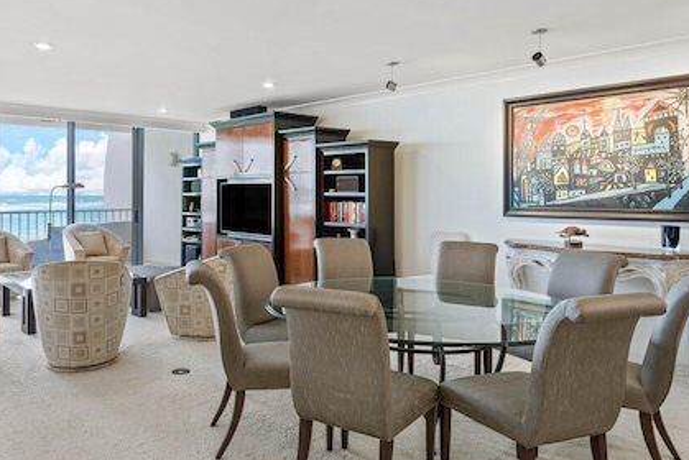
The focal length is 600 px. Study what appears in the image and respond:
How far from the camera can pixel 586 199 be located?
199 inches

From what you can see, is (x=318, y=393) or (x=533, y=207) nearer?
(x=318, y=393)

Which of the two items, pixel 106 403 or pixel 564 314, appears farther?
pixel 106 403

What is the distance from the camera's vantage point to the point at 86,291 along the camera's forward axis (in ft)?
13.1

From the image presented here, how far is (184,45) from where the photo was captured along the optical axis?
14.1 feet

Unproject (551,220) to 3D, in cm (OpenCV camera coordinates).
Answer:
(175, -9, 528)

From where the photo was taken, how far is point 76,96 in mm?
6344

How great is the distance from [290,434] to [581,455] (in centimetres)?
141

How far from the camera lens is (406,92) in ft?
20.4

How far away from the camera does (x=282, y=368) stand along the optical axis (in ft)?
9.45

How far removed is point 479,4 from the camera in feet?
11.5

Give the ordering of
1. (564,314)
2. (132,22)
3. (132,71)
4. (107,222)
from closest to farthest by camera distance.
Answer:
(564,314) → (132,22) → (132,71) → (107,222)

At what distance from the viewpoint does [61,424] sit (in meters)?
3.13

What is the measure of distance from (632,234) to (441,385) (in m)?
2.84

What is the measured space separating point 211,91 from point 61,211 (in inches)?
143

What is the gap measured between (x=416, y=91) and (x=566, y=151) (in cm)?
167

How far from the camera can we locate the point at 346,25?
12.8ft

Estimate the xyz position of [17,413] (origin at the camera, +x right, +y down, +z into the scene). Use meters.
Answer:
(-1.84, 1.03, 3.26)

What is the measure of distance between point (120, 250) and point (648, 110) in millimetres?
5510

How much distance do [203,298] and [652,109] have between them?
12.5 feet

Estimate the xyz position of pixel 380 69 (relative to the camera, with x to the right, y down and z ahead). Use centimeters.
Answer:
(32, -143, 531)

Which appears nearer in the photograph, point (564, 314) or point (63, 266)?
point (564, 314)

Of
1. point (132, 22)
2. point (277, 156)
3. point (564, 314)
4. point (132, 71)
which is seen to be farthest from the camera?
point (277, 156)
